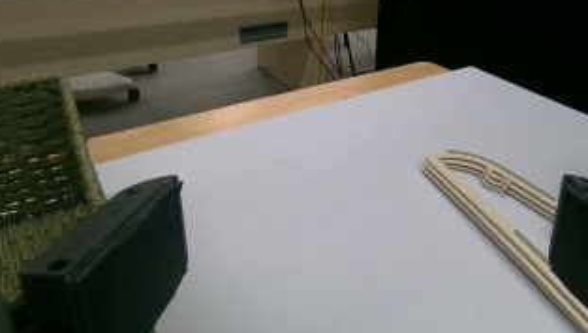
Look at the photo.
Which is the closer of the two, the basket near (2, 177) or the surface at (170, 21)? The basket near (2, 177) is closer to the camera.
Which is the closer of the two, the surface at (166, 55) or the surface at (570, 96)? The surface at (570, 96) is closer to the camera.
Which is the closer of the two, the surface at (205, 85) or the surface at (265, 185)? The surface at (265, 185) is closer to the camera.
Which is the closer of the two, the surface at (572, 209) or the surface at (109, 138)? The surface at (572, 209) is closer to the camera.
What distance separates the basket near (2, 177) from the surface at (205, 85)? It comes to 175 cm.
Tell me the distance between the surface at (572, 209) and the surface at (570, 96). About 110 cm apart.
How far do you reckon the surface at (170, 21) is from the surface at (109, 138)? Roughly 104 cm.
